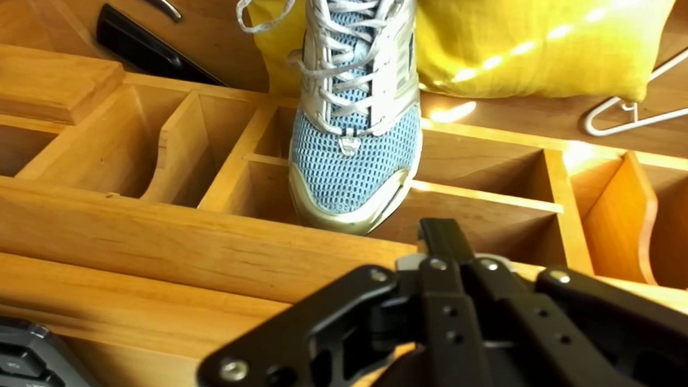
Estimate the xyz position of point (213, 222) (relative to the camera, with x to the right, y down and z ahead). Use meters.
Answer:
(-0.070, 0.016, 0.234)

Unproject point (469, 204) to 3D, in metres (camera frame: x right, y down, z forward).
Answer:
(0.104, 0.010, 0.352)

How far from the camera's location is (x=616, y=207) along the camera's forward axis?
1.293ft

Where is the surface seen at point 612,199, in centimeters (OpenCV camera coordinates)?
(25.6, 0.5, 40.3)

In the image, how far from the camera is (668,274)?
39.3 centimetres

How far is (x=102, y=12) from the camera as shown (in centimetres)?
55.6

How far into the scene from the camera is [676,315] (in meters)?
0.101

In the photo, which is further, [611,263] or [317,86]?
[611,263]

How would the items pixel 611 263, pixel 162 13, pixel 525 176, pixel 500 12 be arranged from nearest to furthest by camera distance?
pixel 500 12 < pixel 611 263 < pixel 525 176 < pixel 162 13

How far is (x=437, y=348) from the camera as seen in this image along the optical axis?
8.4 centimetres

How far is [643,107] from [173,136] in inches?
21.11

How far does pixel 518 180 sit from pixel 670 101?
0.821 ft

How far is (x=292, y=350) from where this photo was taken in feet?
0.297

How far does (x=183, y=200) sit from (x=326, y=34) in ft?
0.755

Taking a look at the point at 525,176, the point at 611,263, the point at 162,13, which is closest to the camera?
the point at 611,263

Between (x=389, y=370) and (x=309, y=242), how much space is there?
0.466 feet

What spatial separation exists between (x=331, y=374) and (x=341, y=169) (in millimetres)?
204

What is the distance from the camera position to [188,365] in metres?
0.213

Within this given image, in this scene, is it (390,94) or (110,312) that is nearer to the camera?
(110,312)

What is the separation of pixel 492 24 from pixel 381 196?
186 mm

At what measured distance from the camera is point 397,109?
0.304 metres

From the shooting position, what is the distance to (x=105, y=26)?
0.556 meters
